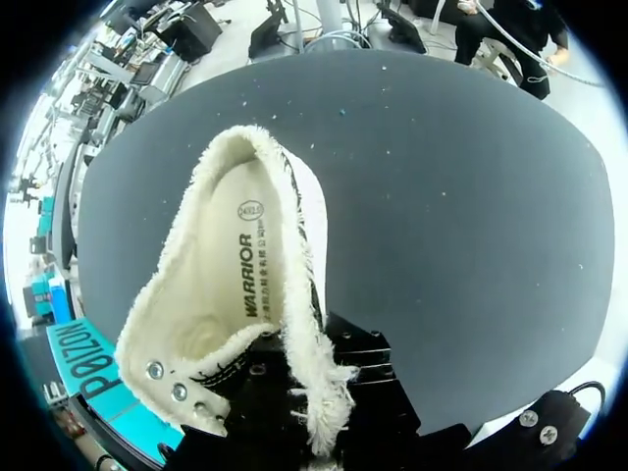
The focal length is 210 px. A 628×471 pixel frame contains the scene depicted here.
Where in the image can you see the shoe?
[207, 325]

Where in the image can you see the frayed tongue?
(319, 393)

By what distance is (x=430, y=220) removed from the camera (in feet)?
0.40

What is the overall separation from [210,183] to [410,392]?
20.5 cm

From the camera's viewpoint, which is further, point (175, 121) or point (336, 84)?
point (175, 121)

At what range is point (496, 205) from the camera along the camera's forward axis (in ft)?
0.37

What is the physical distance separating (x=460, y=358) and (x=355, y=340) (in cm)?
11.2

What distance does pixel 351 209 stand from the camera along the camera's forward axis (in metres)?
0.13

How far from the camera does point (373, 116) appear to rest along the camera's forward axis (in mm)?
128

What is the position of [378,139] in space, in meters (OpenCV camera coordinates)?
(0.040, -0.070, 0.127)

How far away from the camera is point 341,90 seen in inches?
5.16

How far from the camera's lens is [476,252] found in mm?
116

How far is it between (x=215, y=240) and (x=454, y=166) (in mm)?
167

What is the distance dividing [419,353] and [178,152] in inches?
10.72

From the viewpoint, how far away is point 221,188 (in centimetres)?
10.7

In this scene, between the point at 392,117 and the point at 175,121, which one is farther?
the point at 175,121

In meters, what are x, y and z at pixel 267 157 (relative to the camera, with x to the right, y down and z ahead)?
(-0.024, -0.039, 0.089)

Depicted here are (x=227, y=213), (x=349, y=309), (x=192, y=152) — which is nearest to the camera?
(x=227, y=213)

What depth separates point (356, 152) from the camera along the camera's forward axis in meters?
0.13
